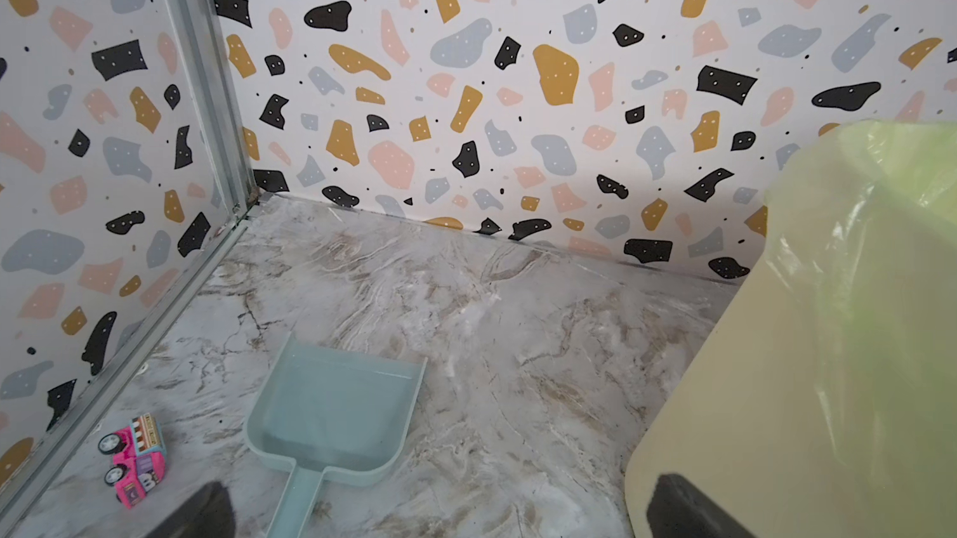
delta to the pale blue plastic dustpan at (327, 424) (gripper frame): Left 0.087 m, then down 0.174 m, then forward 0.194 m
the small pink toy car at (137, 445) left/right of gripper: Left
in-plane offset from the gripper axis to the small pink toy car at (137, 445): Left 0.206 m, then down 0.149 m
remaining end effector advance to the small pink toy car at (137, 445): 0.152 m
